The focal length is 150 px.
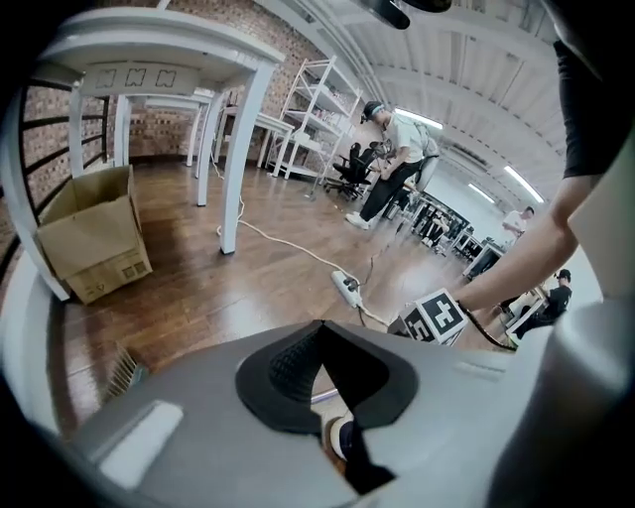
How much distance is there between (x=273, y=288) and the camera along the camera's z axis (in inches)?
22.68

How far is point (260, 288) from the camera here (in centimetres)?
55.0

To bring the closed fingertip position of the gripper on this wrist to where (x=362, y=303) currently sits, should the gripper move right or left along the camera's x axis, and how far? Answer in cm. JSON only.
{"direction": "right", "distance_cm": 20.3}

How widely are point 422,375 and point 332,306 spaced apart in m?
0.597

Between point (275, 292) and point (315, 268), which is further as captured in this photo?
point (315, 268)

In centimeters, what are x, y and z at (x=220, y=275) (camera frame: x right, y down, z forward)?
(-37.8, 9.6, 51.3)

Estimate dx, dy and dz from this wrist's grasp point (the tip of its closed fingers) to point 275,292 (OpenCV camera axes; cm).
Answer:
(-18.0, 11.1, 45.4)

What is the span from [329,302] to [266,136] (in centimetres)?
250.5

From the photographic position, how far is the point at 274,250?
29.55 inches

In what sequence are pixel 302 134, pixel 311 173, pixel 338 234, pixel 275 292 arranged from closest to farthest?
pixel 275 292, pixel 338 234, pixel 302 134, pixel 311 173

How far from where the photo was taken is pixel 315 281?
0.697m

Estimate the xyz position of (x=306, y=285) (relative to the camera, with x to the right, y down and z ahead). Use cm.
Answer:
(-5.8, 15.6, 65.8)

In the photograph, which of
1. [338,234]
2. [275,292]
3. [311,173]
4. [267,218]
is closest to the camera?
[275,292]

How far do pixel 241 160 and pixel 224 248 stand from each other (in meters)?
0.364

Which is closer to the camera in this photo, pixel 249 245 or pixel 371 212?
pixel 249 245

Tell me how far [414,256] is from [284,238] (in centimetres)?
150.8

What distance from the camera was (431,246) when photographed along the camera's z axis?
96.33 inches

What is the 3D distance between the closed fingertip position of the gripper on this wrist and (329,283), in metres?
0.628

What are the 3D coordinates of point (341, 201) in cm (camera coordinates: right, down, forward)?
(34.7, -74.6, 222.5)

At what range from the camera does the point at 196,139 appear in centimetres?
130.7

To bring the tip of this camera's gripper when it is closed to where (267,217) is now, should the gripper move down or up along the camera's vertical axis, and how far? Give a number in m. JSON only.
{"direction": "up", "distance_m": 0.278}

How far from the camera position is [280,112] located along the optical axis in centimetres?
180.2

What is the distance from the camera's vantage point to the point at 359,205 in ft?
8.366

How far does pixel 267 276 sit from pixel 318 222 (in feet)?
2.499

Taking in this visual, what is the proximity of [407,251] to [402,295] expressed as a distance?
94.6 cm

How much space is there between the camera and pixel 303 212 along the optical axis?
1.292 metres

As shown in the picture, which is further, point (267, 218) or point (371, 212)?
point (371, 212)
